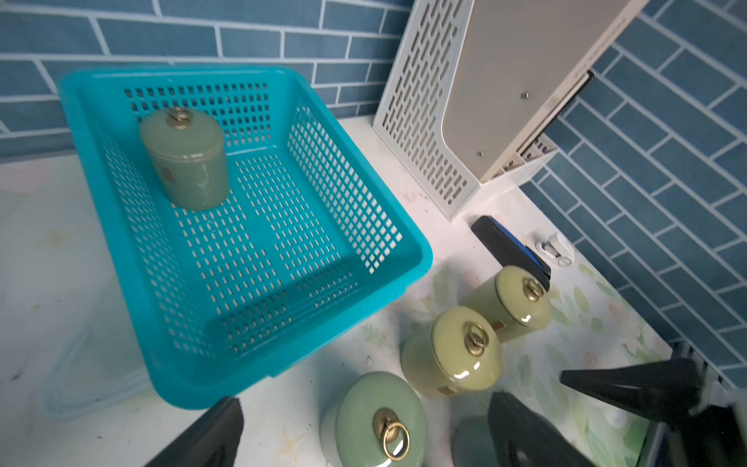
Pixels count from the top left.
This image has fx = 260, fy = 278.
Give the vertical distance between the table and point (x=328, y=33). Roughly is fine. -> 138 mm
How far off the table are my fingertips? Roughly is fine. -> 221 mm
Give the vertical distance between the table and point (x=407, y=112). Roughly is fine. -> 84 mm
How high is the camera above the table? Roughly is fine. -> 324 mm
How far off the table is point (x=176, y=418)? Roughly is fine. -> 0 mm
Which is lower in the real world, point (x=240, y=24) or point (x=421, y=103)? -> point (x=421, y=103)
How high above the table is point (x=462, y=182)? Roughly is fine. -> 75 mm
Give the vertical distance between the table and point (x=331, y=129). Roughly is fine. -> 104 mm
